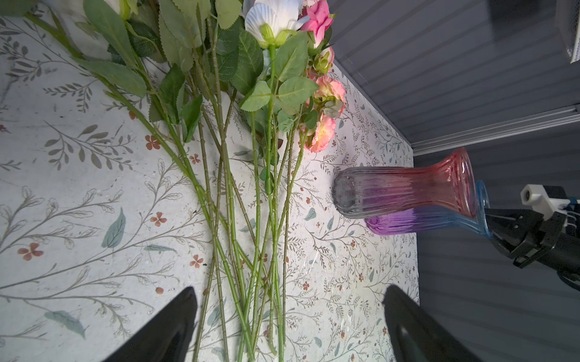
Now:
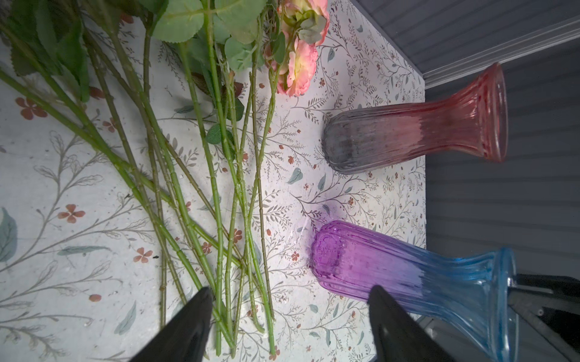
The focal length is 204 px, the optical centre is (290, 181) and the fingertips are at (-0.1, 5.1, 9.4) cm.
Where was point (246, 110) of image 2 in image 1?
[283, 159]
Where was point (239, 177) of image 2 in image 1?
[274, 208]
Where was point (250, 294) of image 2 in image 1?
[270, 314]
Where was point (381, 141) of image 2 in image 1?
[378, 194]
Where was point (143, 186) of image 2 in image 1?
[208, 205]
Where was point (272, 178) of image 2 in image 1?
[293, 213]
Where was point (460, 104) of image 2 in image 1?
[440, 172]
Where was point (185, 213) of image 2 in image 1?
[234, 230]
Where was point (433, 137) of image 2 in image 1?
[421, 193]
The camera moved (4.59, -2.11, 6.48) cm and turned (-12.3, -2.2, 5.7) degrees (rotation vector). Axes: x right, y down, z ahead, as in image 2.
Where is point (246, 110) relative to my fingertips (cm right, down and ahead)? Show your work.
Match in image 1: (283, 159)
Lens distortion: small
With the camera's turn undone = (283, 159) rotated by (12.3, 2.2, -5.7) degrees = (286, 113)
Disparity in x = 286 − 246 = 40 px
Pixels from centre = 286 − 290 = -4 px
Depth = (focal length × move right − pixels from centre × move ahead) ÷ disparity = (204 × 4.59 − (-4) × 6.48) ÷ 40 = (936.36 − (-25.92)) ÷ 40 = 962.28 ÷ 40 = 24.1 cm
Right of the camera ≈ -5.2 cm
Down from the camera ≈ -7.8 cm
Offset = (right, down, depth) − fingertips = (-5.2, -7.8, 24.1) − (-0.1, 5.1, 9.4) = (-5.1, -12.9, 14.7) cm
Between the fingers? no
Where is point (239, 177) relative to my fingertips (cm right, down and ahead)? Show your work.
Match in image 1: (274, 208)
Lens distortion: small
With the camera's turn undone = (274, 208) rotated by (12.3, 2.2, -5.7) degrees = (283, 165)
Disparity in x = 283 − 239 = 44 px
Pixels from centre = 283 − 290 = -7 px
Depth = (focal length × move right − pixels from centre × move ahead) ÷ disparity = (204 × 4.59 − (-7) × 6.48) ÷ 44 = (936.36 − (-45.36)) ÷ 44 = 981.72 ÷ 44 = 22.3 cm
Right of the camera = (x − centre x) × depth ÷ focal length = (239 − 290) × 22.3 ÷ 204 = -5.6 cm
Down from the camera = (y − centre y) × depth ÷ focal length = (177 − 181) × 22.3 ÷ 204 = -0.4 cm
Offset = (right, down, depth) − fingertips = (-5.6, -0.4, 22.3) − (-0.1, 5.1, 9.4) = (-5.5, -5.5, 12.9) cm
Between the fingers? no
